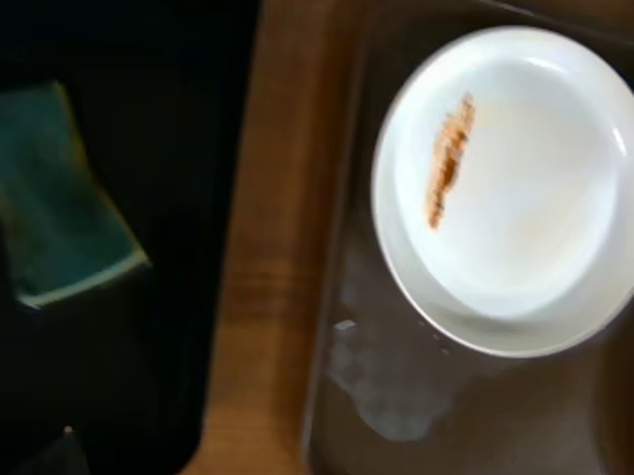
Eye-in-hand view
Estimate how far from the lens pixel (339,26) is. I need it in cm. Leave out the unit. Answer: 32.6
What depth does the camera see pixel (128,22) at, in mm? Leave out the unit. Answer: 304
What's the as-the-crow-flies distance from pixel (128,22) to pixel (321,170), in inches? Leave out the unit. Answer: 4.8
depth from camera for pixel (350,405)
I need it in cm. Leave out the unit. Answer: 33.0
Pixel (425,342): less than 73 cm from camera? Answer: Yes.
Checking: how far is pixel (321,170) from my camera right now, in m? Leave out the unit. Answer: 0.325
